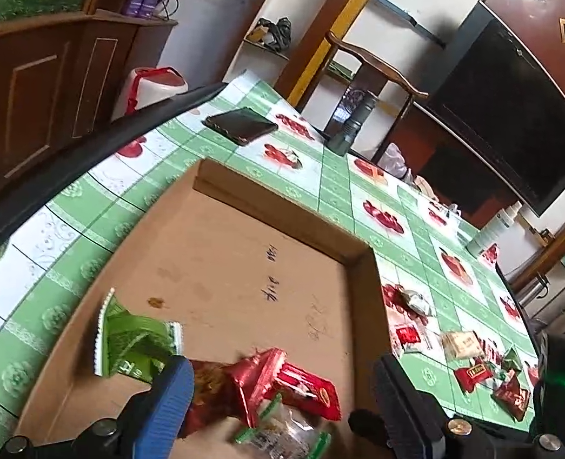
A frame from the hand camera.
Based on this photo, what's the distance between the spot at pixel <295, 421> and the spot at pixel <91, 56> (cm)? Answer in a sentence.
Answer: My estimate is 143.1 cm.
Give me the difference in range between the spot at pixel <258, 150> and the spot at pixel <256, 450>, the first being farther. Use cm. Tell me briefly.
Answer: 33.4 cm.
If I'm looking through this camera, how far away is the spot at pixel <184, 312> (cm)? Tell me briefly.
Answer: 21.6 cm, roughly.
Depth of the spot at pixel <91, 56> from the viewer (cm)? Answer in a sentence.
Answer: The depth is 104.9 cm.
